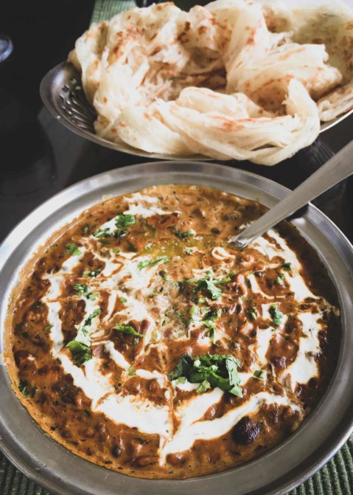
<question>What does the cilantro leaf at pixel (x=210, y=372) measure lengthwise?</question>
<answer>~0.034 meters</answer>
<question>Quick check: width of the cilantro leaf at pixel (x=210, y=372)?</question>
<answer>~0.020 meters</answer>
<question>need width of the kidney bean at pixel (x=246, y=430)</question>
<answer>~0.012 meters</answer>
